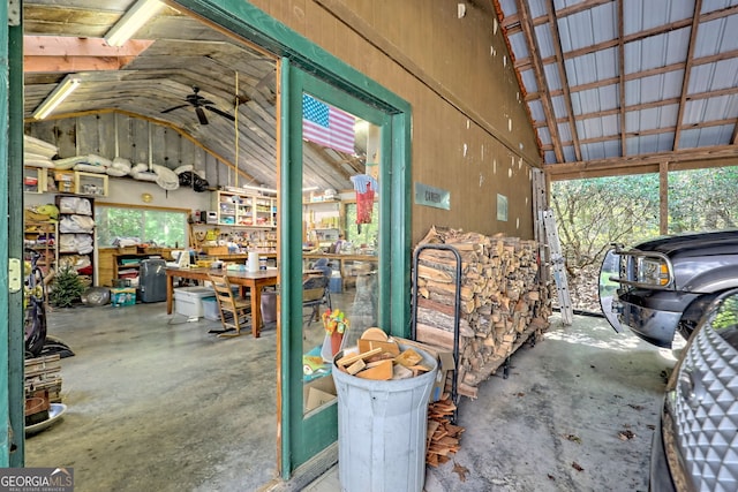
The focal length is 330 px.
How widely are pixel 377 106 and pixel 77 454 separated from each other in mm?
3133

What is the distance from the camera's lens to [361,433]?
5.39ft

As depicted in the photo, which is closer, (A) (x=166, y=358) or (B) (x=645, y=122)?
(A) (x=166, y=358)

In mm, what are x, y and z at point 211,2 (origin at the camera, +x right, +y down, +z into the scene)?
(-700, -1082, 1460)

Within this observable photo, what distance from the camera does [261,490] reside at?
5.85 feet

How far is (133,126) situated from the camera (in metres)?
8.62

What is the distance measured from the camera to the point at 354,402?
1.65 m

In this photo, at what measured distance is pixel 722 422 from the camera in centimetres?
74

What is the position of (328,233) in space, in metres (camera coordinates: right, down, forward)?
(-0.33, -0.10, 2.62)

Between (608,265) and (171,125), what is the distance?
35.2 feet

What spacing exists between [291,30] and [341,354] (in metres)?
1.88

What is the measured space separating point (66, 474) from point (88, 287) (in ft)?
23.8

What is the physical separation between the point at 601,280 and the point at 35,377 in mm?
5146

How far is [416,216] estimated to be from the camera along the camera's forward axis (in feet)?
9.61

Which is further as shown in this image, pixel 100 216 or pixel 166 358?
pixel 100 216

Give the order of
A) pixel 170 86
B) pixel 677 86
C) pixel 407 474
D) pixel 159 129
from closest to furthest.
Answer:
1. pixel 407 474
2. pixel 677 86
3. pixel 170 86
4. pixel 159 129

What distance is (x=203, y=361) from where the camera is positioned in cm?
366

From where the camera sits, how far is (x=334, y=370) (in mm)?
1728

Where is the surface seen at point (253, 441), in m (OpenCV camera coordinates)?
(-0.79, 1.34, 2.25)

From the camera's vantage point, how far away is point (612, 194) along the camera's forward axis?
26.9 ft

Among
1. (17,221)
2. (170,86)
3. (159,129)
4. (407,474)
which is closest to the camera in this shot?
(17,221)

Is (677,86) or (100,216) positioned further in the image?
(100,216)

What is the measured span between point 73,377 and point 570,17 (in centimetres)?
766
